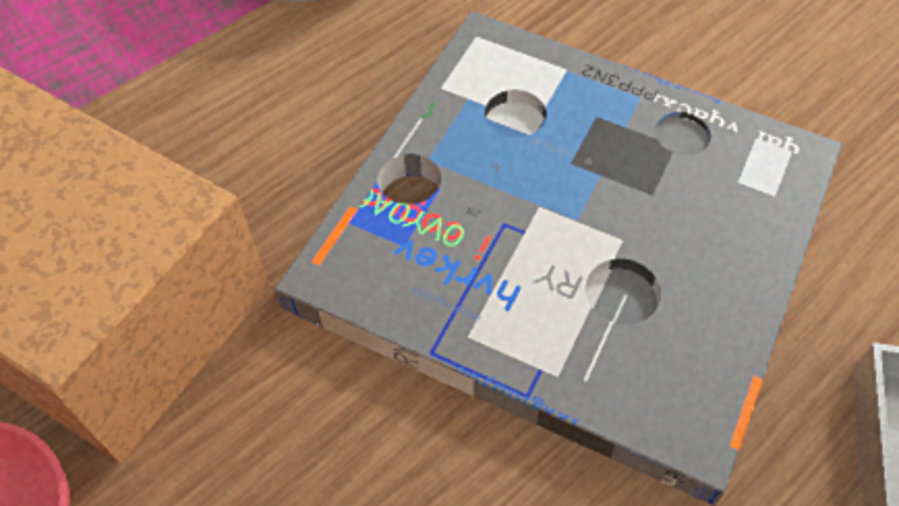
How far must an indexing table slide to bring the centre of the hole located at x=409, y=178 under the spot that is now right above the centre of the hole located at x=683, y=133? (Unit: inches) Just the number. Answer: 3
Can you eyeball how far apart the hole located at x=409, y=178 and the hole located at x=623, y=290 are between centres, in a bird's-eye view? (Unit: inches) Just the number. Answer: 3
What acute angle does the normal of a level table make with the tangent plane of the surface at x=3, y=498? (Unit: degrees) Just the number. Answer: 90
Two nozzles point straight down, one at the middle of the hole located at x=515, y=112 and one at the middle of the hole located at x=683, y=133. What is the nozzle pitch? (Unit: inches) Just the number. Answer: 2
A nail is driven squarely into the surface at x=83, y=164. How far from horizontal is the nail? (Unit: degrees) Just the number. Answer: 90
